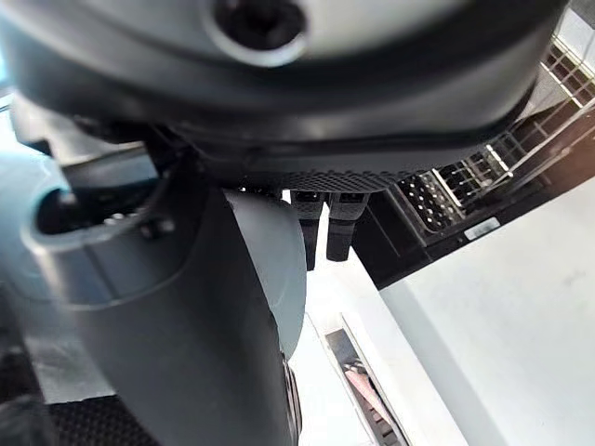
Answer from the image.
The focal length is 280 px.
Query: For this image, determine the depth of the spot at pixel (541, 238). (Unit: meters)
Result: 0.386 m
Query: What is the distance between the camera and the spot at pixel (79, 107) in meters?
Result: 0.046 m
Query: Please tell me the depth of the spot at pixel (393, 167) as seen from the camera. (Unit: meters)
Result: 0.064 m
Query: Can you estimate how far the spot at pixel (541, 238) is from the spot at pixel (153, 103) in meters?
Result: 0.498 m
